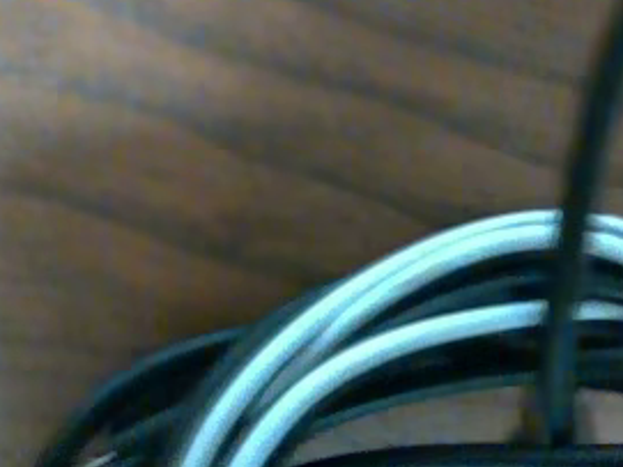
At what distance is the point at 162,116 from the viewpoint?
0.10 metres

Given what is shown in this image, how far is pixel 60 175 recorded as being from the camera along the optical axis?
0.10m

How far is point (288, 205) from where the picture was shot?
105 mm

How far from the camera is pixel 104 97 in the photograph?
0.332 feet

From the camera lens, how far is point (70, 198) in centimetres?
10.2

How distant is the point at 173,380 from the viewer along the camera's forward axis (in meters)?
0.10

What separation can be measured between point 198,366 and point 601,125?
0.07 metres

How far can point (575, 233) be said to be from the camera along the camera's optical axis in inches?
3.98

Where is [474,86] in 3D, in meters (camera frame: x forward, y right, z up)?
(0.107, 0.023, 0.021)

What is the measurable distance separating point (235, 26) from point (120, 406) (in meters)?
0.05

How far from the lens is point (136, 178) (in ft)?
0.34

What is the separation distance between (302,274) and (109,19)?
0.04 metres

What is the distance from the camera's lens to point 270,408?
0.300 feet

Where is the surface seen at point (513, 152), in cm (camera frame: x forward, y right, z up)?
(10.8, 3.0, 1.2)

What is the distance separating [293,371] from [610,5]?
0.231 feet

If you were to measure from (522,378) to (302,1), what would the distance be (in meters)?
0.06

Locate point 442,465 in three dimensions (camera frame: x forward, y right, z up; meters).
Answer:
(0.100, 0.018, -0.032)
